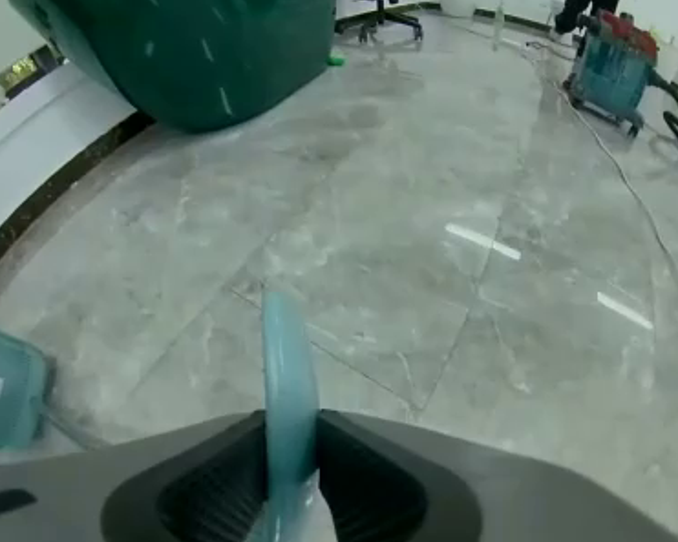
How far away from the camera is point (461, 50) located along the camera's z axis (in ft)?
4.815

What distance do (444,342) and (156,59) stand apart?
984 millimetres

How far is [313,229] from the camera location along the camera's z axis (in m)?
0.582

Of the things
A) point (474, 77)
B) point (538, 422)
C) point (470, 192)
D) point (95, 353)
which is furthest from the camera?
point (474, 77)

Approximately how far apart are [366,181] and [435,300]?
13.48 inches

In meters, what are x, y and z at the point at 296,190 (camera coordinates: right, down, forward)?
(-0.099, -0.197, 0.659)

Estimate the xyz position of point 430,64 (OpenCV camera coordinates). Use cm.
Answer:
(49.6, -105.5, 124.9)

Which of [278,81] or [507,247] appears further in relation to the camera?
[278,81]

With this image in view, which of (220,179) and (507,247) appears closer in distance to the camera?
(507,247)

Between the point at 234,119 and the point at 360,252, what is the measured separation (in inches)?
29.12

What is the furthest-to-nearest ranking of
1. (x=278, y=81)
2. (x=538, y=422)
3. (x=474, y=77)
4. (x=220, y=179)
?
1. (x=474, y=77)
2. (x=278, y=81)
3. (x=220, y=179)
4. (x=538, y=422)

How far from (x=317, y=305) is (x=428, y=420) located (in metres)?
0.254

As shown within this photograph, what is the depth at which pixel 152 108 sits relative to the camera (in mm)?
747

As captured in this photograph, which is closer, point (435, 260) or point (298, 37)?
point (435, 260)

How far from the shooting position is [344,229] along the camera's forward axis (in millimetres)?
577

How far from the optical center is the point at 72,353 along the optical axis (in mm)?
423

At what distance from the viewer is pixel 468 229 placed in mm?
566

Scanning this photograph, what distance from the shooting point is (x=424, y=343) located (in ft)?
1.410

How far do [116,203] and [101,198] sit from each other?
0.401ft

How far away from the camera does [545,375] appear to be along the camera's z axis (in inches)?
15.31

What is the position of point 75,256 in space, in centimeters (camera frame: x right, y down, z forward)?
(-75.9, -5.4, 59.5)

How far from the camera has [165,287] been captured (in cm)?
51.3

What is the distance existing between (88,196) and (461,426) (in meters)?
1.292
